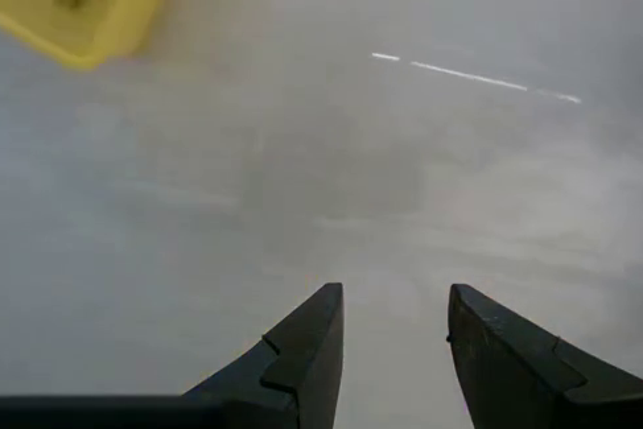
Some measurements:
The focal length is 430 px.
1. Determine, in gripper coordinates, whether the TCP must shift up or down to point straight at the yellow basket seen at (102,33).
up
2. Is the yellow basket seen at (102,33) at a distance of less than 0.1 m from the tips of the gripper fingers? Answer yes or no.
no
